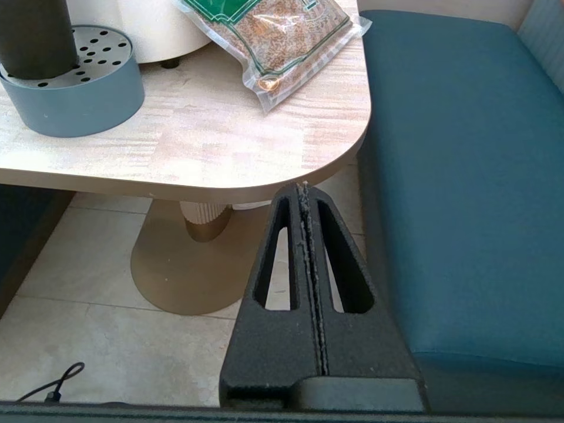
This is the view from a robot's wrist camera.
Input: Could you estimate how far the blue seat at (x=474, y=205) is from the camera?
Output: roughly 67.6 centimetres
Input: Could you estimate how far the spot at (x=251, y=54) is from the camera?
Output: roughly 36.2 centimetres
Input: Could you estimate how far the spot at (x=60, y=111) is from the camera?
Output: roughly 31.3 centimetres
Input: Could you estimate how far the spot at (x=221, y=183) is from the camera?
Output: roughly 30.4 centimetres
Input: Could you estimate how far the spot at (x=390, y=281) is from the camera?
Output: roughly 63.0 centimetres
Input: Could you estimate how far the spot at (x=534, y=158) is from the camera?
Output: roughly 76.6 centimetres
